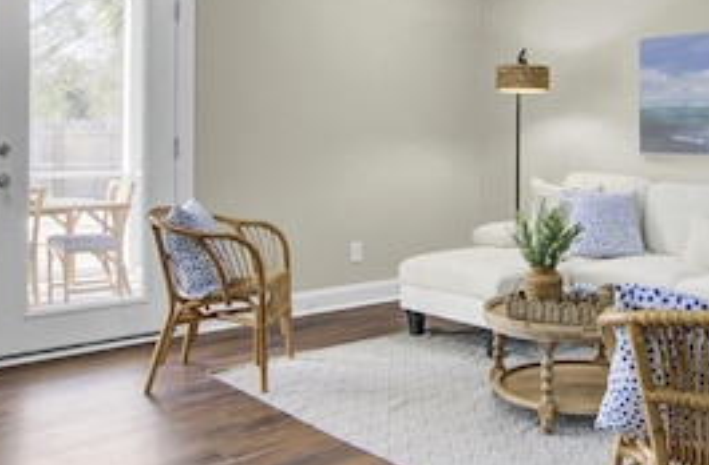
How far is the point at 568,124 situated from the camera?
546 centimetres

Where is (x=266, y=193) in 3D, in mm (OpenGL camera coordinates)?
(-503, 251, -5269)

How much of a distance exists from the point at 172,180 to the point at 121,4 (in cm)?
99

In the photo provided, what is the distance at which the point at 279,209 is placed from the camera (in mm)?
5326

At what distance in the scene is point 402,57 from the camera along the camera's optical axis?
18.8ft

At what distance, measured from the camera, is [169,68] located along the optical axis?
15.8 feet

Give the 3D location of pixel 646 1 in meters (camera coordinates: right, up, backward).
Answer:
(1.81, 1.45, -4.86)

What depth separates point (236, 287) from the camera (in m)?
3.95

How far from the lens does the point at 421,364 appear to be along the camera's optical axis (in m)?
4.19

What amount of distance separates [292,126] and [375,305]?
1297mm

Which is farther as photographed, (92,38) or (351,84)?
(351,84)

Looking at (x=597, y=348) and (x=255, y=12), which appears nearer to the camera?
(x=597, y=348)

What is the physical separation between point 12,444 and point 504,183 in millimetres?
3618

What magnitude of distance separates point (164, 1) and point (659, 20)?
9.47ft

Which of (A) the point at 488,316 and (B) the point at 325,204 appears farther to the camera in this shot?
(B) the point at 325,204

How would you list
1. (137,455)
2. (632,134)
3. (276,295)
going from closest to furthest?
1. (137,455)
2. (276,295)
3. (632,134)

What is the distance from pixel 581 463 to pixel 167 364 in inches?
92.6

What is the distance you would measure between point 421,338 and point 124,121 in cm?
198

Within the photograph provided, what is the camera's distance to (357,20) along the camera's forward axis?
5.49 m

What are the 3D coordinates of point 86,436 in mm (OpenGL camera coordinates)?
(-969, -756, -3479)

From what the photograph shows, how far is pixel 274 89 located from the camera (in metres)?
5.23

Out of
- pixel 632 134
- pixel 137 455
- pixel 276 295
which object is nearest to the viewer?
pixel 137 455

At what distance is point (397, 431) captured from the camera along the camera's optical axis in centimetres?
332
